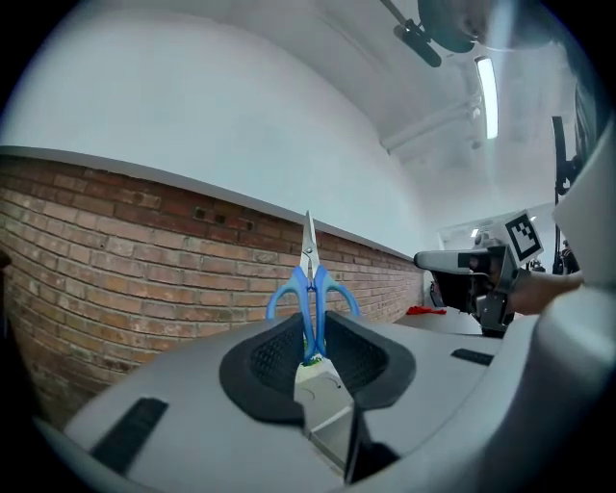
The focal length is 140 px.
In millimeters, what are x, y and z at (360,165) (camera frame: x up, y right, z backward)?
(596, 382, -994)

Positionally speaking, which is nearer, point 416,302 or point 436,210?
point 416,302

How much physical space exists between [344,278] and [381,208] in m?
0.650

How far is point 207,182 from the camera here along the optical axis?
0.364 meters

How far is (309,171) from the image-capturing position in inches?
25.05

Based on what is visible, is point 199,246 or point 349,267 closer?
point 199,246

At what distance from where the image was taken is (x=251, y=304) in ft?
1.704

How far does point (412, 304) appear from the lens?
5.473ft

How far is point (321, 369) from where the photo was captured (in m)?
0.520

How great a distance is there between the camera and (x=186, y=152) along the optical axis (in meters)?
0.322

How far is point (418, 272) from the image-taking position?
2.032 metres

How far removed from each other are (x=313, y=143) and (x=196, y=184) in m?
0.606

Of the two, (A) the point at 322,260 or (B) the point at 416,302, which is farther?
(B) the point at 416,302

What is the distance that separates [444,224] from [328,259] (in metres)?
2.810

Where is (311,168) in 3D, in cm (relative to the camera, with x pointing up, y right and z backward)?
(36.3, 0.6, -65.1)

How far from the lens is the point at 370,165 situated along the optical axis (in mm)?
1118

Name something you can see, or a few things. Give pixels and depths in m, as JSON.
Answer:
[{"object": "scissors", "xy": [311, 284], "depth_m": 0.134}]

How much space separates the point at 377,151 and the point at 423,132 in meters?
0.653
